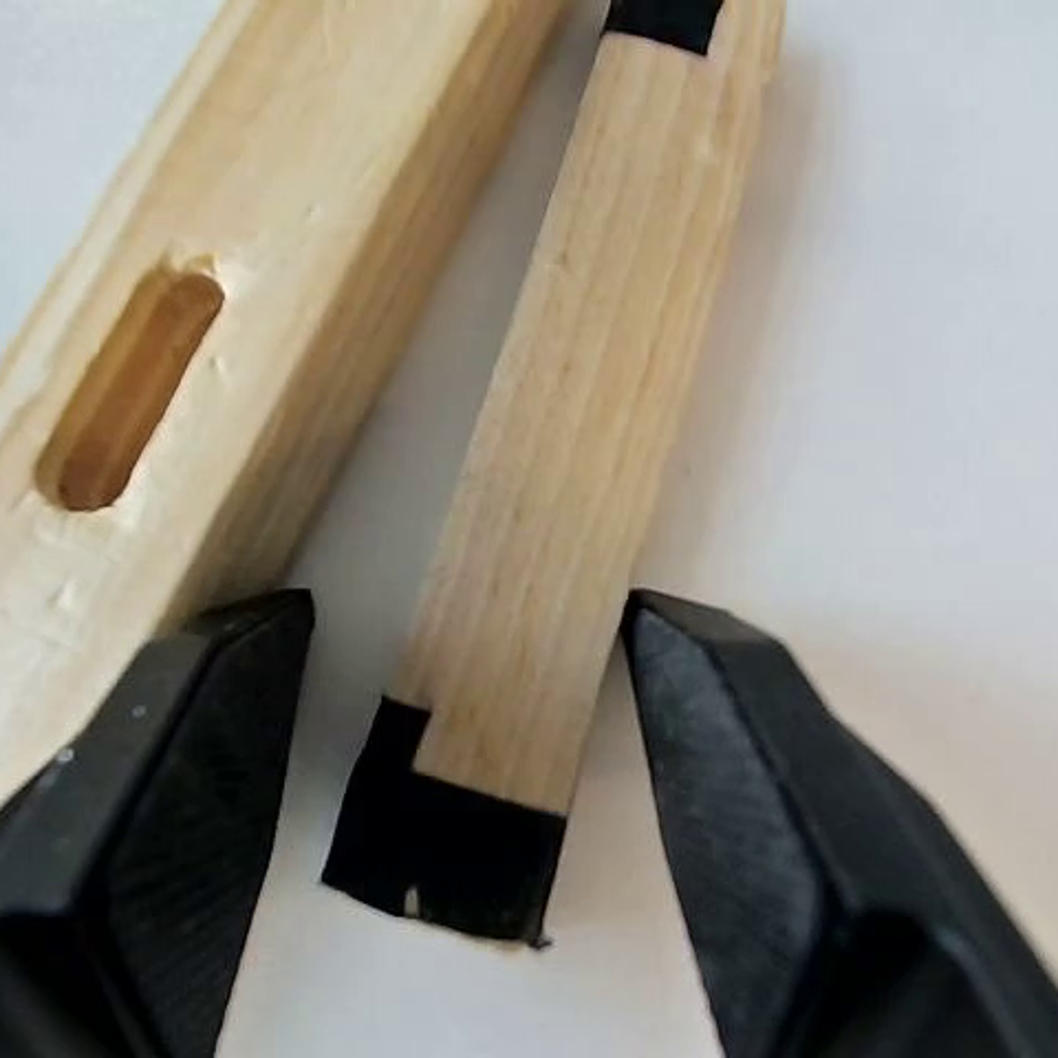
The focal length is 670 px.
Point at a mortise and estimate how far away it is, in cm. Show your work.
Location: (120, 402)
Edges: (64, 508), (190, 270)
Size in the image = √((190 − 64)² + (508 − 270)²) = 269 px
Real size ≈ 3.5 cm
Distance = focal length × real size / size in the image = 670 × 3.5 / 269 = 8.7 cm
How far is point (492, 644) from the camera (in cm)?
8.8
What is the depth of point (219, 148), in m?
0.09
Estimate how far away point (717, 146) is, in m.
0.10
